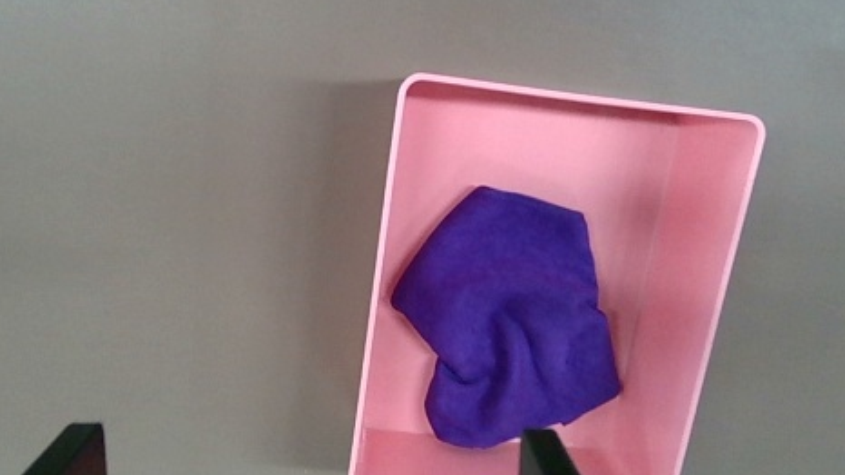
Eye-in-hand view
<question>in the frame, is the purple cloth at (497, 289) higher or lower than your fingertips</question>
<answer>higher</answer>
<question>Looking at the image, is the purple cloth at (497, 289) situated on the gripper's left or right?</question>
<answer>right</answer>
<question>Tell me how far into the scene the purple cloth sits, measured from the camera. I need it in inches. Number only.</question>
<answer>21.9</answer>
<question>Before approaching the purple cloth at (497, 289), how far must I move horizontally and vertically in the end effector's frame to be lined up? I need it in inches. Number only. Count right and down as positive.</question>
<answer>[4.6, 2.6]</answer>
